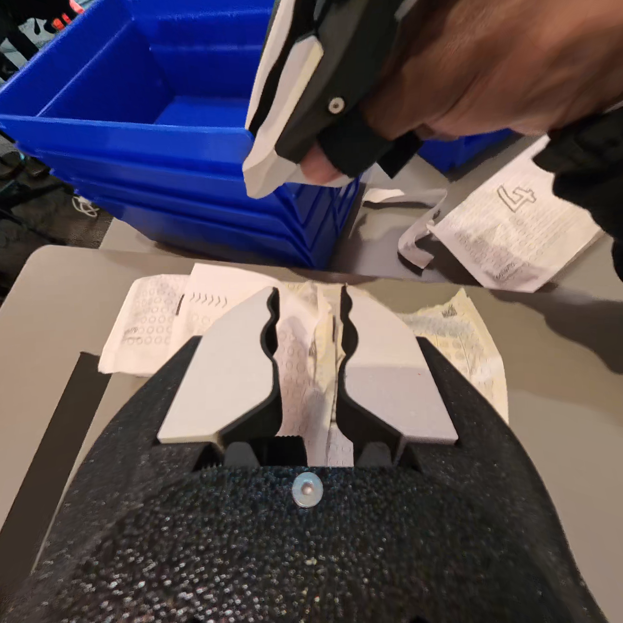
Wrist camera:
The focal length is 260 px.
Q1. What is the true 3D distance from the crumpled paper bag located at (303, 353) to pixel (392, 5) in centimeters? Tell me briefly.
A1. Close to 15.2 centimetres.

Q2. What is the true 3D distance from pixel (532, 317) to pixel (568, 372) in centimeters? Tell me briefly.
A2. Close to 4.7 centimetres.

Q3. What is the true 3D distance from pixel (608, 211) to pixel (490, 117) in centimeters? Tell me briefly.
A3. Close to 7.7 centimetres.

